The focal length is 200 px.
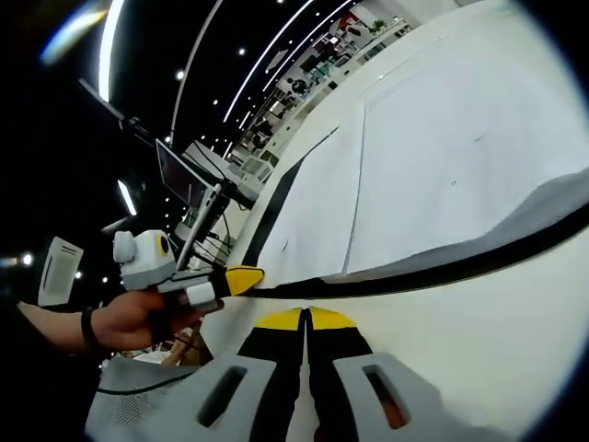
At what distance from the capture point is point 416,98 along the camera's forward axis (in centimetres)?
14.6

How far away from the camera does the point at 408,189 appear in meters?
0.106

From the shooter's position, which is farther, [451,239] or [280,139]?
[280,139]

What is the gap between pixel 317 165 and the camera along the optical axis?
30.0cm

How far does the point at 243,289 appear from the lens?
0.218 meters

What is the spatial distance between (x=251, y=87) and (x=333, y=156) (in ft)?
20.118

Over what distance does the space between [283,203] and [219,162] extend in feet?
15.285

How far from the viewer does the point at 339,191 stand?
0.607ft

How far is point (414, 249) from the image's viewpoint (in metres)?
0.081

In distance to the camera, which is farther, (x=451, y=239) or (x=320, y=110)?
(x=320, y=110)

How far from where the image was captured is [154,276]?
0.548 feet

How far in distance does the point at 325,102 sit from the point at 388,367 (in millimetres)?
951

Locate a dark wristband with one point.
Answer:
(88,325)

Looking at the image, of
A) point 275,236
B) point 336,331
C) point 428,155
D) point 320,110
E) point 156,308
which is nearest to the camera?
point 336,331

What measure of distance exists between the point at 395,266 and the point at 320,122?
570mm

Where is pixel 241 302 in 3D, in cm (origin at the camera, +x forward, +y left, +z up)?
(25.8, 8.8, -11.2)

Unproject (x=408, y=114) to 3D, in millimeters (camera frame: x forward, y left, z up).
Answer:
(147, -104, 108)

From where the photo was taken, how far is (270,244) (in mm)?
278
